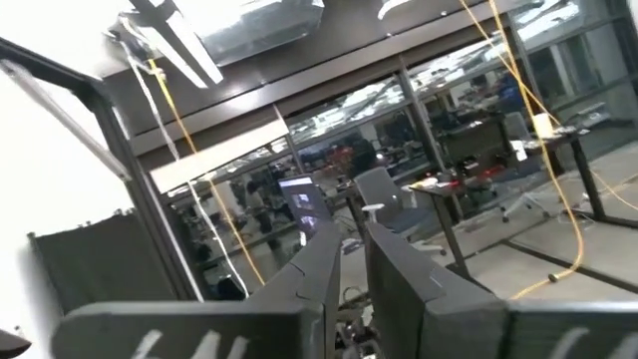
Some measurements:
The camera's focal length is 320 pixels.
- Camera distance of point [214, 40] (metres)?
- 3.189 metres from the camera.
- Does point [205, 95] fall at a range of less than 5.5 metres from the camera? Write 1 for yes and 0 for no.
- 1
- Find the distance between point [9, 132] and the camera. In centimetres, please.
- 279.1 centimetres, roughly.
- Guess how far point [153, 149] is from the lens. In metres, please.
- 3.662 metres.
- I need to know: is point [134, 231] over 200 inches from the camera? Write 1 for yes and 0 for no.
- 0
